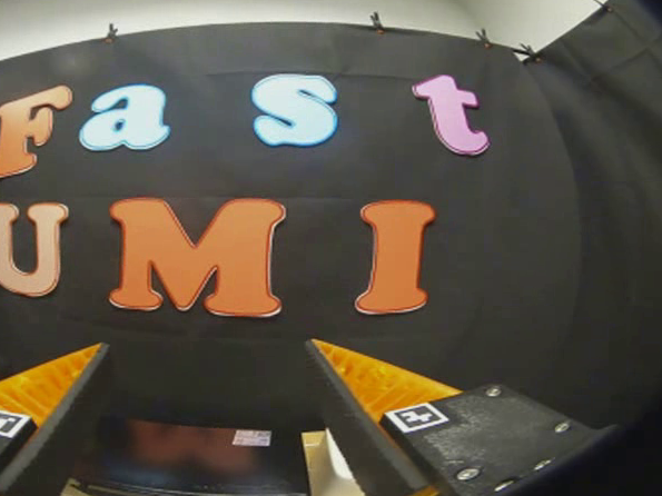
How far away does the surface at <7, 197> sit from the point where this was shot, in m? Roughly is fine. The surface at <7, 197> sits about 0.62 m away.
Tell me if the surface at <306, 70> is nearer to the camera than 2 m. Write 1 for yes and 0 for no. 1
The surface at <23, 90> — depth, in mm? Depth: 614 mm.
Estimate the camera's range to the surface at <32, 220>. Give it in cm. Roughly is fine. 64 cm.
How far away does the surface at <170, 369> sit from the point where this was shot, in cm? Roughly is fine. It's roughly 69 cm from the lens.
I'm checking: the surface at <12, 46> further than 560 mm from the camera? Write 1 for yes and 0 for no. 1
